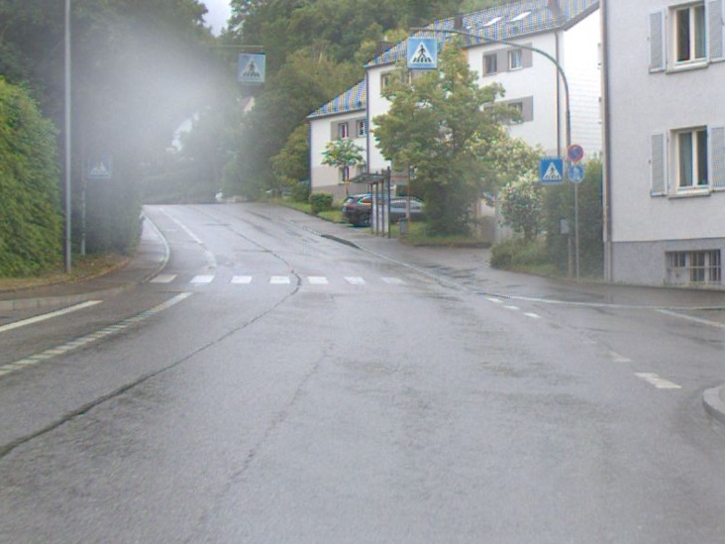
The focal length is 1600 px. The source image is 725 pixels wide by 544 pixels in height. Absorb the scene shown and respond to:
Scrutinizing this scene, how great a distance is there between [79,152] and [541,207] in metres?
13.1

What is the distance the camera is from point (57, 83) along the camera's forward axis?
41108 millimetres

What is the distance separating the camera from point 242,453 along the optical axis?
35.2ft

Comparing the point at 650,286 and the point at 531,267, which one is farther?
the point at 531,267

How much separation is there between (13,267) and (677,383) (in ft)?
69.9

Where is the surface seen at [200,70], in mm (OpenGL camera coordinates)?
(-4356, 5183, -43867)

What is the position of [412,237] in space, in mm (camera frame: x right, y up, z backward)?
(2124, 1402, -67676)

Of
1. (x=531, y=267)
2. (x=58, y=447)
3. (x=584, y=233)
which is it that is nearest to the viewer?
(x=58, y=447)

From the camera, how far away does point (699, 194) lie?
35668 mm

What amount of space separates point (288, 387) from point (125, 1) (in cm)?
2675

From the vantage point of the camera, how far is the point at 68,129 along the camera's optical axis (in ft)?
141

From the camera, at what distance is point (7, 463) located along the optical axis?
10.5 meters

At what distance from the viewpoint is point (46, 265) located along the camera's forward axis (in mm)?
36409

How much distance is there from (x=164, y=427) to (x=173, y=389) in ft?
8.90

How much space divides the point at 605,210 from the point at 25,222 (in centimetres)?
1348

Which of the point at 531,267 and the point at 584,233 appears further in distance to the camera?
the point at 531,267

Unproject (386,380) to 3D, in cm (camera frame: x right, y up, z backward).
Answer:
(24, -99, -1543)

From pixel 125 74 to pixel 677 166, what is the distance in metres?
15.1

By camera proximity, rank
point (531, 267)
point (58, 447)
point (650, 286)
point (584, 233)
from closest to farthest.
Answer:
point (58, 447), point (650, 286), point (584, 233), point (531, 267)

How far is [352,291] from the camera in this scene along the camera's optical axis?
34934 mm

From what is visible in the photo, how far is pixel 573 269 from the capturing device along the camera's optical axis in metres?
39.7

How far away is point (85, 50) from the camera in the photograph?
41393 millimetres
